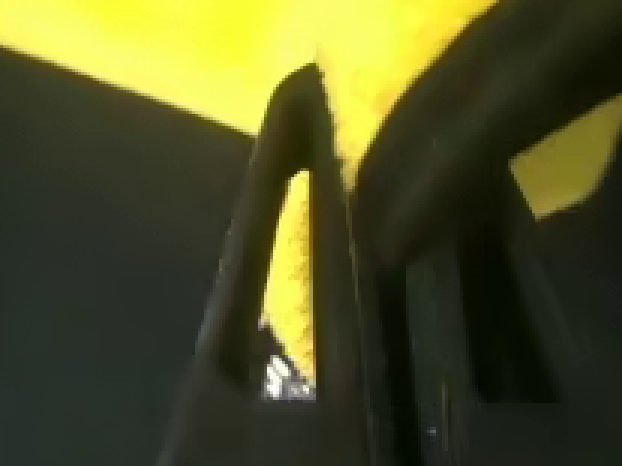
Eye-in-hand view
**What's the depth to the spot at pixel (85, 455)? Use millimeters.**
about 313 mm

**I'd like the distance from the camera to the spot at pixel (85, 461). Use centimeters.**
about 31.4 cm

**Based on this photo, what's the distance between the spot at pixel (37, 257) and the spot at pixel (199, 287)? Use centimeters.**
about 6.2 cm

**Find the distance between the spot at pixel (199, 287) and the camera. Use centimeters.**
about 27.3 cm

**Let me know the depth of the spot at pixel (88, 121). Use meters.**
about 0.279 m

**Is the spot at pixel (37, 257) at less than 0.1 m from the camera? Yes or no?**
no

